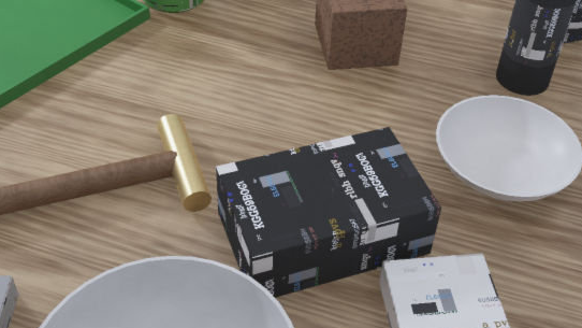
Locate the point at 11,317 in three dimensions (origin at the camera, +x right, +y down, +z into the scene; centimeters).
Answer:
(-22.7, 12.4, 64.5)

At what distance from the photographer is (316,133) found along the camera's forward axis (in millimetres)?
810

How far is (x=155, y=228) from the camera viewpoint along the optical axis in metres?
0.72

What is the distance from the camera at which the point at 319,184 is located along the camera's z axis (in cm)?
67.3

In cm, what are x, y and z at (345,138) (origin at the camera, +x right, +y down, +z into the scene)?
(4.9, -2.4, 71.5)

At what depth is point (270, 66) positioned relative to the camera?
0.89 meters

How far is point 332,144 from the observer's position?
0.71 meters

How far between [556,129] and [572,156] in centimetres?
3.9

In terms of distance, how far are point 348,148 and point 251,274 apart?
149 mm

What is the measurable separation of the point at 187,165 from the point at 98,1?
33.0 cm

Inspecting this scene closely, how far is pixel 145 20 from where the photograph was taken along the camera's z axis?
0.94 meters

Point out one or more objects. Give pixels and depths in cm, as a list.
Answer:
- box (442, 305): 62.9 cm
- hammer (45, 191): 71.5 cm

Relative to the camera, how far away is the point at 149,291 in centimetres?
61.6

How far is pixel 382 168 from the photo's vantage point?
689mm
